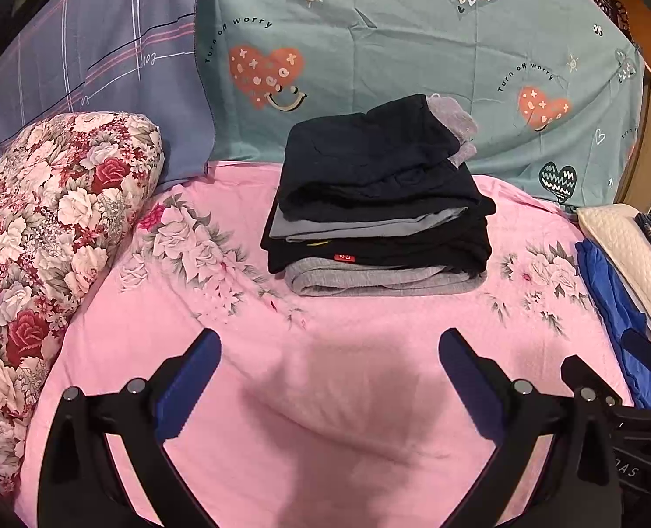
| real distance the teal cover at <416, 42> to the spot at <100, 268> | 644 millimetres |
| camera-to-spot at <301, 316> distance | 295 millimetres |
| the teal cover at <416, 42> depth (from camera) | 338 millimetres |
| camera-to-spot at <425, 243> distance | 274 millimetres |
